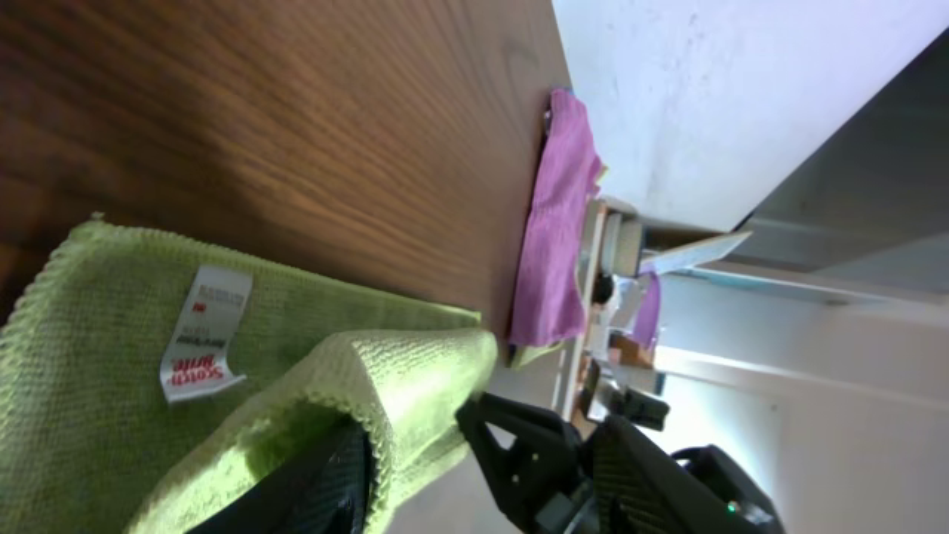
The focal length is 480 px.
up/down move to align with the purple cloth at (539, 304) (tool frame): Down by 8 in.
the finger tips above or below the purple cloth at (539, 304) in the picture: Below.
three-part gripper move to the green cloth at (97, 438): Left by 4 in, down by 1 in, forward by 1 in.
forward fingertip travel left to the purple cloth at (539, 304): 15 in.
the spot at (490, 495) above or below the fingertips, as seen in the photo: Below.
